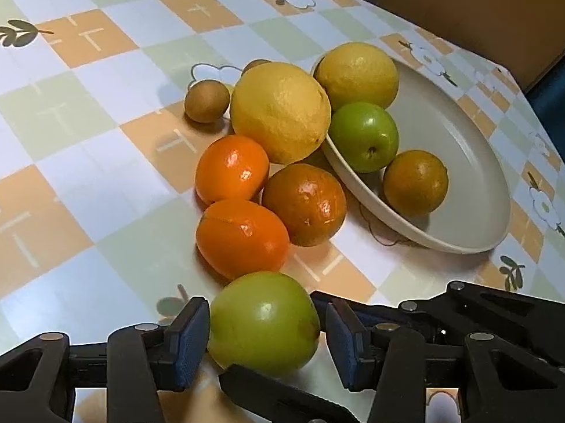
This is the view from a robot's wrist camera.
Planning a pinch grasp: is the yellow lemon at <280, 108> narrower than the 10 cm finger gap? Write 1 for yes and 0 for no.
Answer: 1
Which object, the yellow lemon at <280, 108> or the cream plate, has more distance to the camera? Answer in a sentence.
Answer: When the yellow lemon at <280, 108> and the cream plate are compared by camera distance, the farther is the cream plate.
